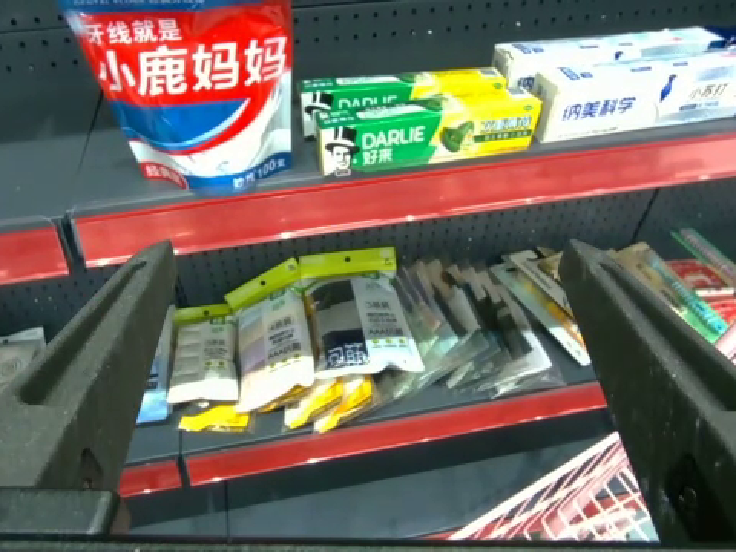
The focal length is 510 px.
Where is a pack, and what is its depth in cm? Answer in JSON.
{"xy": [186, 55], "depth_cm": 33.8}
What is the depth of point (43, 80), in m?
0.582
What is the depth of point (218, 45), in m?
0.337
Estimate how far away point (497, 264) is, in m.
0.896
